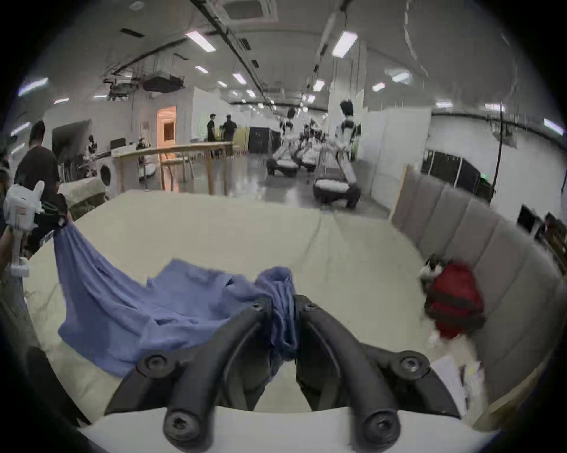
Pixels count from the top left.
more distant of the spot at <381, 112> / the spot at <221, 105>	the spot at <221, 105>
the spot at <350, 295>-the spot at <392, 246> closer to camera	the spot at <350, 295>
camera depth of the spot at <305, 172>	14.3 feet
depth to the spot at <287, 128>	10.0 feet
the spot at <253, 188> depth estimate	8.9 feet
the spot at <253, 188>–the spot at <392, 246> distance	7.9 feet
